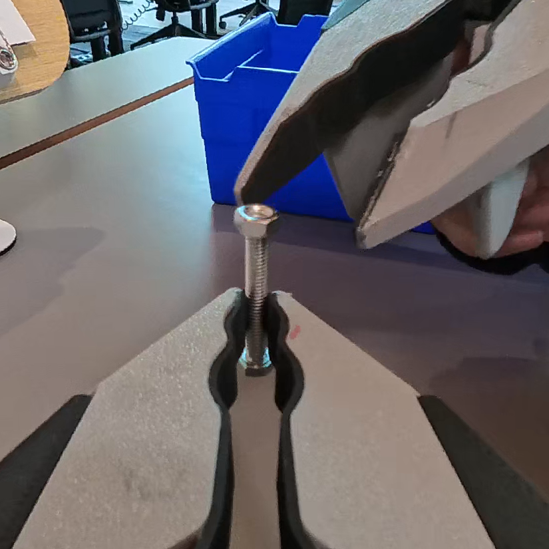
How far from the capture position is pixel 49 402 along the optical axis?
0.807ft

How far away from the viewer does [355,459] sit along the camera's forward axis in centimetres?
7.9

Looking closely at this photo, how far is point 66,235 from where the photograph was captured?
0.383m

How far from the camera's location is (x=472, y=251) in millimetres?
229

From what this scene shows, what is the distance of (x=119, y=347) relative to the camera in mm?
281

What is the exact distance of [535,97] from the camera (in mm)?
124

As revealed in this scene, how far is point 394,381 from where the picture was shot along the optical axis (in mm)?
98

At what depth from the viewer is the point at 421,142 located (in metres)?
0.120
